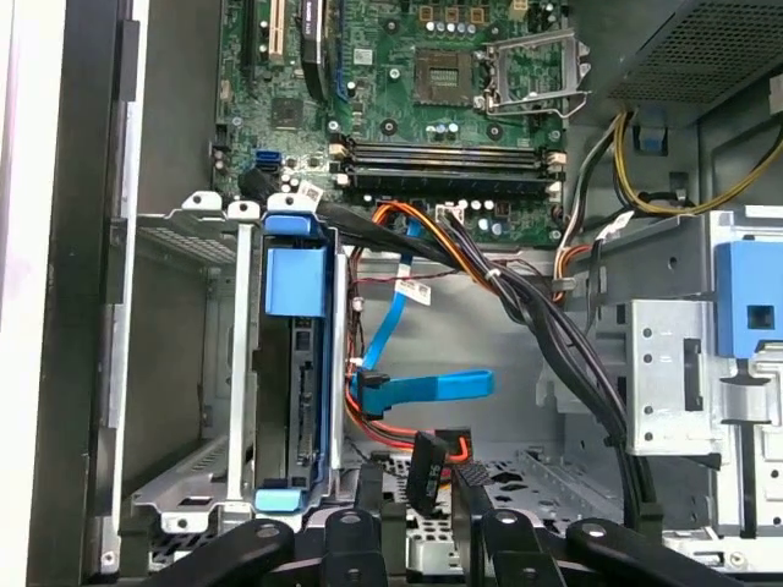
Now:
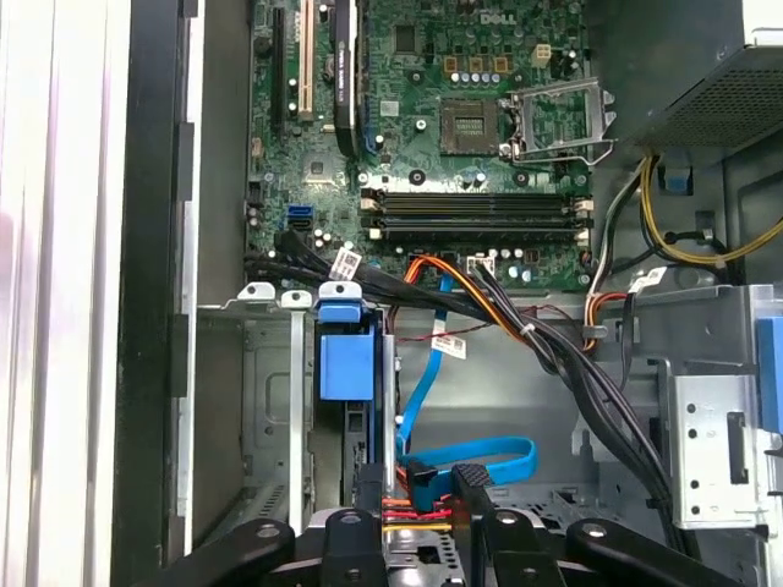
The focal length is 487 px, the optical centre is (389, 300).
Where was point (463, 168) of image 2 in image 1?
[436, 119]
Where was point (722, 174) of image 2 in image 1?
[697, 135]
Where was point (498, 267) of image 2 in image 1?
[468, 219]
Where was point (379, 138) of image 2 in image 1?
[351, 85]
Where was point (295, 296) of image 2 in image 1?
[242, 207]
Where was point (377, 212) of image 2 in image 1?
[346, 158]
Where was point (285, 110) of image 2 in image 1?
[256, 54]
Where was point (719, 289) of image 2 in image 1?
[681, 218]
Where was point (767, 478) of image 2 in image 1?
[722, 406]
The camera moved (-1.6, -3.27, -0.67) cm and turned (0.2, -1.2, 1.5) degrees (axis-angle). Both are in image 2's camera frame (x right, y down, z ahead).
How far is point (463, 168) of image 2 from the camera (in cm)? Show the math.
Same point in image 1: (436, 119)
Lens distortion: small
Without the rotation = (436, 119) rotated by (-0.2, 1.2, -1.5) degrees = (442, 119)
Shift in y = 119 - 168 = -49 px
Pixels from centre = 119 - 300 = -181 px
Depth = (focal length * move down - pixels from centre * move ahead) / shift = (487 * (-3.27) - (-181) * (-0.67)) / (-49) = (-1592.49 - 121.27) / (-49) = -1713.76 / (-49) = 35.0 cm
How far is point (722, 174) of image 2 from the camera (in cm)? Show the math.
Same point in image 1: (697, 135)
Lens distortion: small
Without the rotation = (697, 135) rotated by (-0.2, 1.2, -1.5) degrees = (707, 126)
Shift in y = 126 - 174 = -48 px
Pixels from centre = 126 - 300 = -174 px
Depth = (focal length * move down - pixels from centre * move ahead) / shift = (487 * (-3.27) - (-174) * (-0.67)) / (-48) = (-1592.49 - 116.58) / (-48) = -1709.07 / (-48) = 35.6 cm
